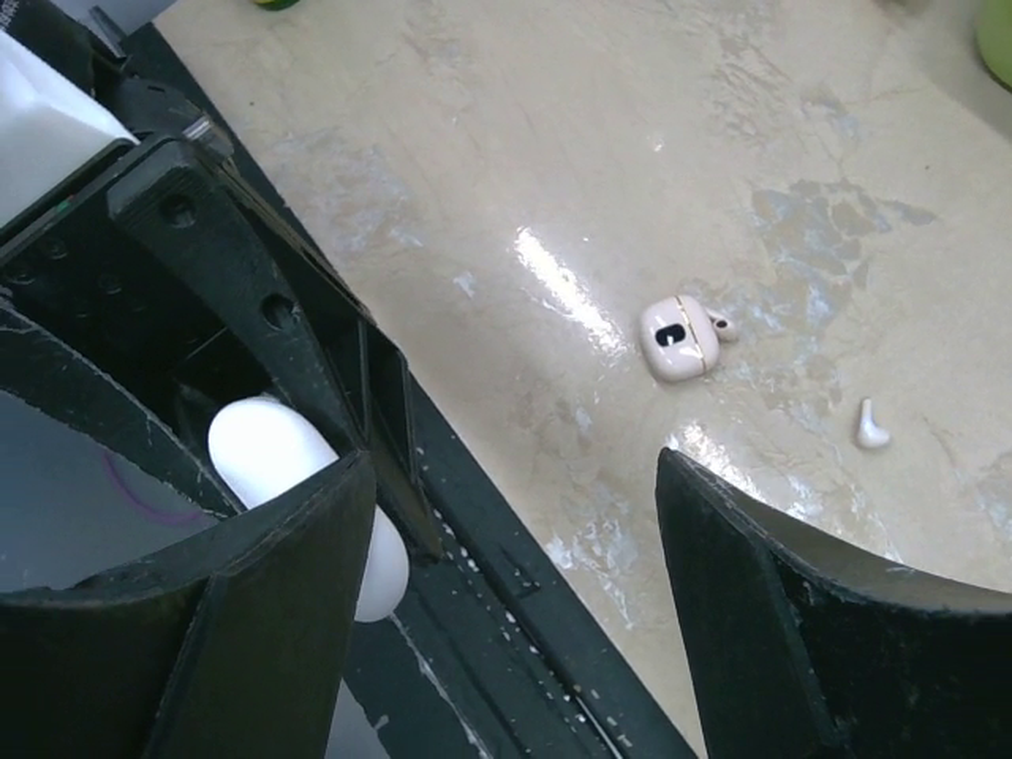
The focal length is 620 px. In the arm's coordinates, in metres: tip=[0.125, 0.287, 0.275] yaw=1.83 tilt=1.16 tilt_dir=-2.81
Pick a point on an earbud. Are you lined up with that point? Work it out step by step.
Earbud: at (873, 435)
Going straight down, the gripper lands at: (585, 529)
Error right in the picture ≈ 0.174 m
Error up in the picture ≈ 0.051 m
Picture right, in the arm's axes = (cos(yaw), sin(yaw)) = (cos(1.83), sin(1.83)) = (-0.256, 0.967)
Picture up, in the arm's axes = (-sin(yaw), cos(yaw)) = (-0.967, -0.256)
Move = error right * picture right + error up * picture up = 0.174 * (-0.256, 0.967) + 0.051 * (-0.967, -0.256) = (-0.094, 0.155) m
New position = tip + move = (0.125, 0.287) + (-0.094, 0.155) = (0.031, 0.442) m
Distance to move = sqrt((-0.094)^2 + 0.155^2) = 0.181 m
Lined up (within 0.02 m)? 0.181 >= 0.02, so no
